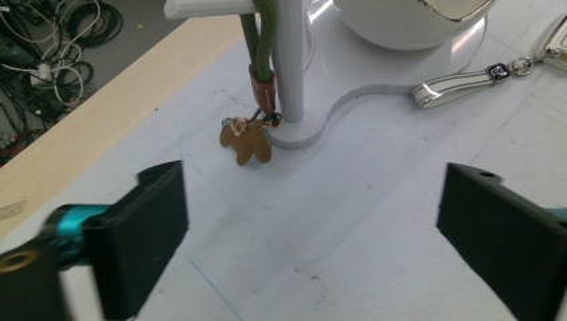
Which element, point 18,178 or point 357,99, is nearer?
point 357,99

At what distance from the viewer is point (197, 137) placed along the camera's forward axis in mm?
270

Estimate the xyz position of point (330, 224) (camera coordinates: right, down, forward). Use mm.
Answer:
(38, 51, 234)

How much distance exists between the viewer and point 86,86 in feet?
3.564

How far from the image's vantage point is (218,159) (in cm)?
26.0

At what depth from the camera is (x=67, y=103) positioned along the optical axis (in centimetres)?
106.1

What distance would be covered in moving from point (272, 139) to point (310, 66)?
0.260 ft

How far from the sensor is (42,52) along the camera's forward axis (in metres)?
1.149

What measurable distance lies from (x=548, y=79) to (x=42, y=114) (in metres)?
1.377

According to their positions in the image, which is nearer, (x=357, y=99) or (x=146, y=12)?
(x=357, y=99)

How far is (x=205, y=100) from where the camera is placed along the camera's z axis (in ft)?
0.922

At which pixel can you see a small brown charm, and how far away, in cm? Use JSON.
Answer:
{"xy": [248, 142], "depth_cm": 24.6}

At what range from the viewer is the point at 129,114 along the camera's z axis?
30.7cm

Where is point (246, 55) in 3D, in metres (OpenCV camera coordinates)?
(-0.038, -0.107, 0.294)

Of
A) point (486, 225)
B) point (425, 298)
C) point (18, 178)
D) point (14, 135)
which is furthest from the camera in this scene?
point (14, 135)

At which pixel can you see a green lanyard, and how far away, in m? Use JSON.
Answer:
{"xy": [262, 40], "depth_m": 0.153}

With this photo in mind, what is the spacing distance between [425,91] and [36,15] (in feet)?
5.020

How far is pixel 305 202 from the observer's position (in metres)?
0.241

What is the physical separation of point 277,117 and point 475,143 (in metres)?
0.169
